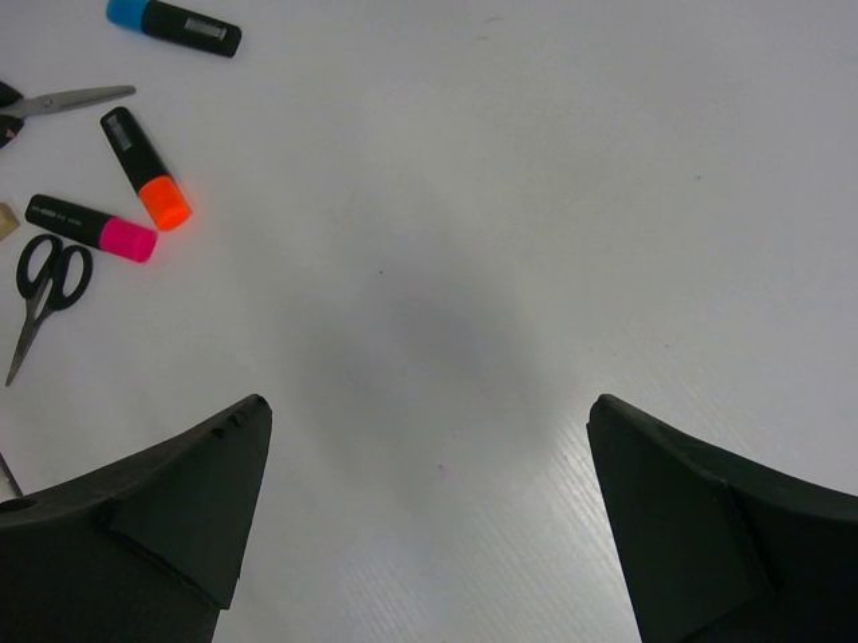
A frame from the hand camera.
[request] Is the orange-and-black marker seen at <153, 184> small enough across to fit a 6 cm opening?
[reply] Yes.
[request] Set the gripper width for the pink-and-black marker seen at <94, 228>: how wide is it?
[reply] Maybe 2.6 cm.
